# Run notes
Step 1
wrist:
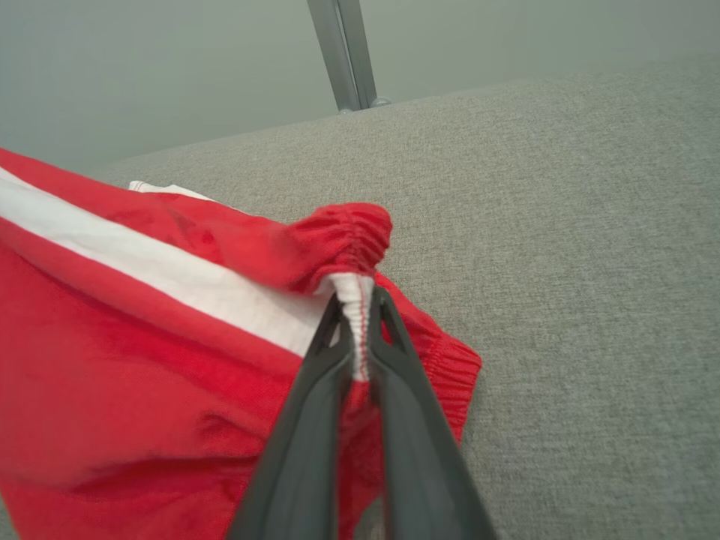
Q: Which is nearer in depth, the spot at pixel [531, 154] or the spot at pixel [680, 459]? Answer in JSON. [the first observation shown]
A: {"value": "spot at pixel [680, 459]"}
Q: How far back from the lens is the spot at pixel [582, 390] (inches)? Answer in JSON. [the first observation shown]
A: {"value_in": 5.4}
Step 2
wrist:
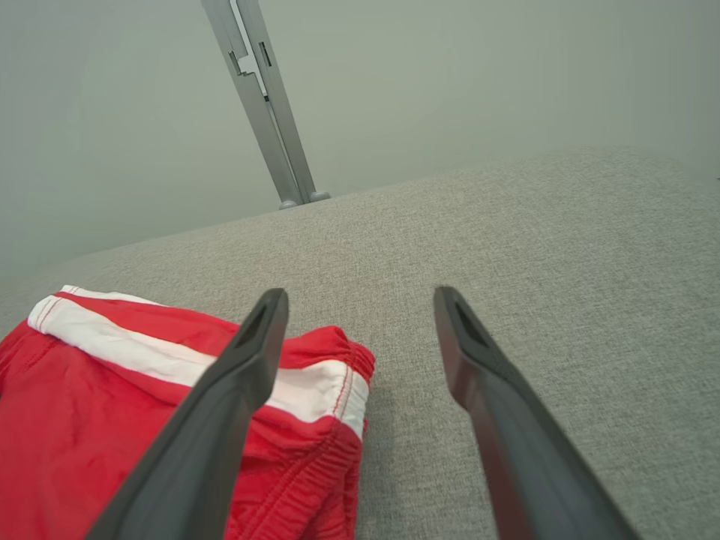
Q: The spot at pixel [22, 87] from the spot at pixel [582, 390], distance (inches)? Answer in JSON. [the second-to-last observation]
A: {"value_in": 33.7}
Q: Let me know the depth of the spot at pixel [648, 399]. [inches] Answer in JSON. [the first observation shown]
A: {"value_in": 5.1}
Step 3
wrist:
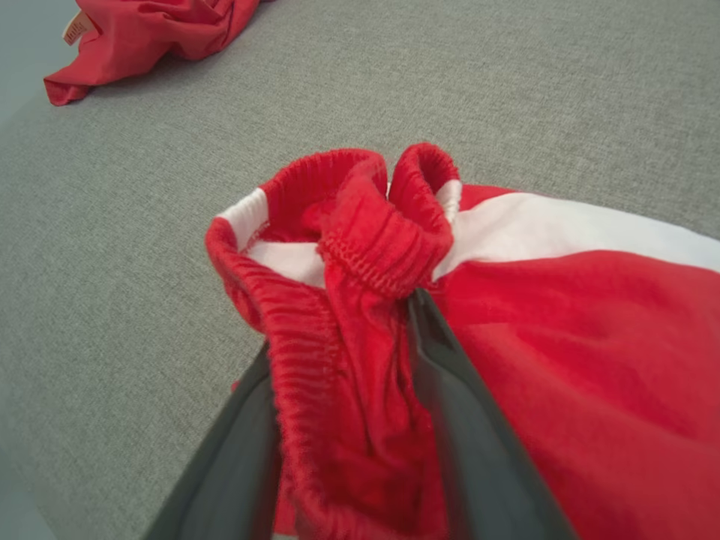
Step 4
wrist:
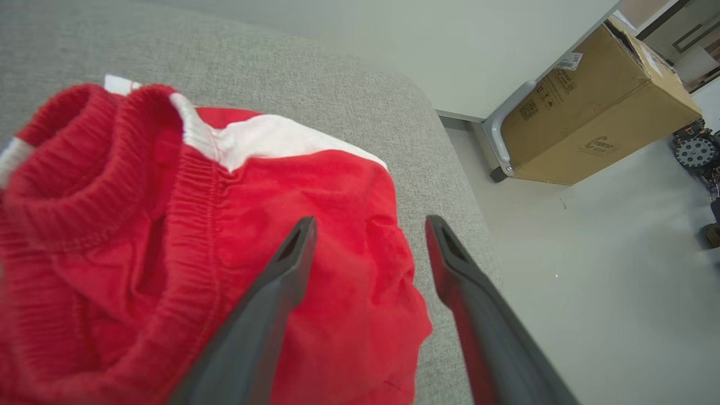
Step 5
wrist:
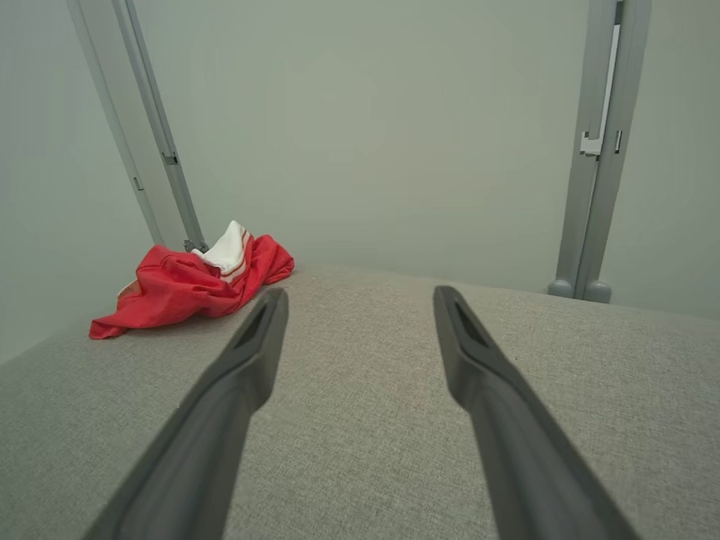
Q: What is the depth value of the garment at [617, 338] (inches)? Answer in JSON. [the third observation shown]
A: {"value_in": 4.4}
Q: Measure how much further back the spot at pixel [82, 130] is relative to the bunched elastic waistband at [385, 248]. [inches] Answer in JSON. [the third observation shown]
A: {"value_in": 6.7}
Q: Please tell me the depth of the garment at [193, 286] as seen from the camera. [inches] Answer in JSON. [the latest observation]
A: {"value_in": 14.6}
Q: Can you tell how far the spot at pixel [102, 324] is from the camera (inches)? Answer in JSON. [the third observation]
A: {"value_in": 7.2}
